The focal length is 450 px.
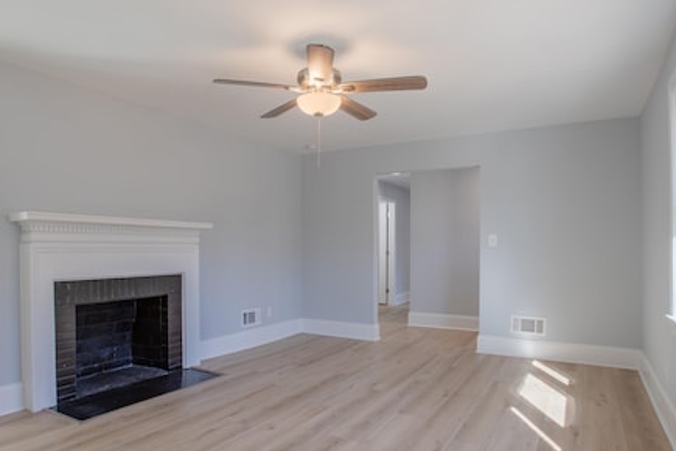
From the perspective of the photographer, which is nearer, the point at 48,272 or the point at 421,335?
the point at 48,272

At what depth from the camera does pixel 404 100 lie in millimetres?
3962

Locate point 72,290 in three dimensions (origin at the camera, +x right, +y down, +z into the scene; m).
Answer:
(-1.99, 0.48, 3.17)

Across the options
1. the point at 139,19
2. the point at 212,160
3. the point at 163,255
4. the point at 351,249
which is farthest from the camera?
the point at 351,249

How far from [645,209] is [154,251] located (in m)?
4.35

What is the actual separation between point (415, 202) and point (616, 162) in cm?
278

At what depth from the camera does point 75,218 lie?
309 cm

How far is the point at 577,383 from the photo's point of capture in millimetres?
3933

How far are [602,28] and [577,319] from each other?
116 inches

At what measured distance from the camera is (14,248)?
2965 millimetres

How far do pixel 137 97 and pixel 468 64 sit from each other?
2.62 metres

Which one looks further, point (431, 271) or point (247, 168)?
point (431, 271)

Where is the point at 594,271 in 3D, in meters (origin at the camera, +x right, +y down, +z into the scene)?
(2.50, 0.47, 4.69)

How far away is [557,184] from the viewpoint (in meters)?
4.86

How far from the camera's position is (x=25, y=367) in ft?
9.59

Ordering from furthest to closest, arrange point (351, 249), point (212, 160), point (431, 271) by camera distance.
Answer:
point (431, 271), point (351, 249), point (212, 160)

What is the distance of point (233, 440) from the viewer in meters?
2.55

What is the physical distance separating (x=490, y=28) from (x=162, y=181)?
9.71ft

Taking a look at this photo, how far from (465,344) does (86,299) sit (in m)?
4.17

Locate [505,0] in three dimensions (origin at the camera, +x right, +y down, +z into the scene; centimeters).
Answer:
(84, -114, 247)

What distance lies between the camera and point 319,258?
594 cm

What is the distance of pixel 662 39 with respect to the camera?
9.82ft

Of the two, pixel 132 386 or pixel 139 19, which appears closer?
pixel 139 19
